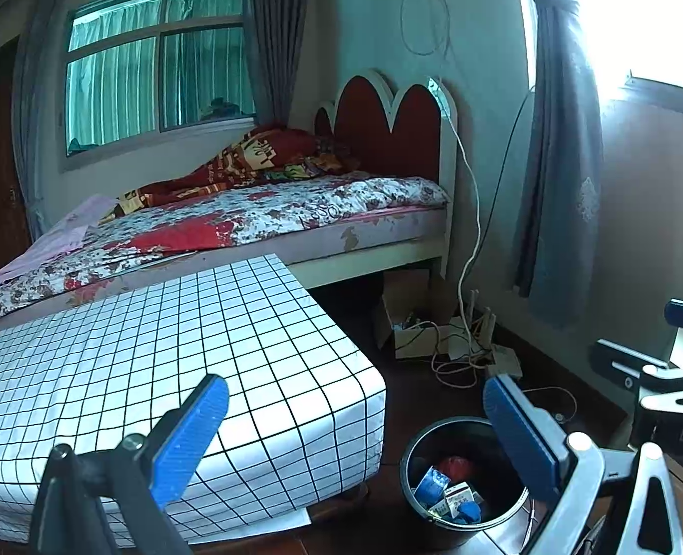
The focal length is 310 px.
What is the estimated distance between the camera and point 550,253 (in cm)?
62.2

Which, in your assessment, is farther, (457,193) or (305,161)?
(305,161)

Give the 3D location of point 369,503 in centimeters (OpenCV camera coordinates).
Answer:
(6.0, 51.0, 55.1)

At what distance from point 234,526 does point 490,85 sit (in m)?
1.342

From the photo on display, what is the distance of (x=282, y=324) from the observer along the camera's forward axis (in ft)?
1.590

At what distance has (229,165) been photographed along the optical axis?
60.26 inches

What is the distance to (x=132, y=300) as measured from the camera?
596mm

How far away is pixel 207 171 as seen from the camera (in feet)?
5.310

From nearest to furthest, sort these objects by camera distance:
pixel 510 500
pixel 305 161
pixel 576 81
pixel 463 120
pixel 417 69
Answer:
pixel 510 500, pixel 576 81, pixel 463 120, pixel 417 69, pixel 305 161

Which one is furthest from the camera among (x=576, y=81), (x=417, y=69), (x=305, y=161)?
(x=305, y=161)

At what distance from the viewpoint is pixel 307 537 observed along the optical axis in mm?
476

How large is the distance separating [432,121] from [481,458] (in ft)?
3.669

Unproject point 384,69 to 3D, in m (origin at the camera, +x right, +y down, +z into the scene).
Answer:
(0.205, -1.058, 1.278)

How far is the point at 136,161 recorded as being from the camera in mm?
1653

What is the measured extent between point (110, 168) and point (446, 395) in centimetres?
234.7

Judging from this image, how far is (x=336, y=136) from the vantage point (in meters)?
1.774

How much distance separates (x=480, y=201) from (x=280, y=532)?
113.9cm

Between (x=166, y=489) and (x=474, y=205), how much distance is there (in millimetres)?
1153

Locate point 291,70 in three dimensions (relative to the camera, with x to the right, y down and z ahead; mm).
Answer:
(-380, -1511, 1842)

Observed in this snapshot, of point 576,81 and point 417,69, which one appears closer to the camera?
point 576,81

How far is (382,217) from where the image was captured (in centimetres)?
98.4

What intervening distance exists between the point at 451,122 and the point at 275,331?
954mm

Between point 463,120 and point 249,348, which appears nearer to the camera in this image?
point 249,348
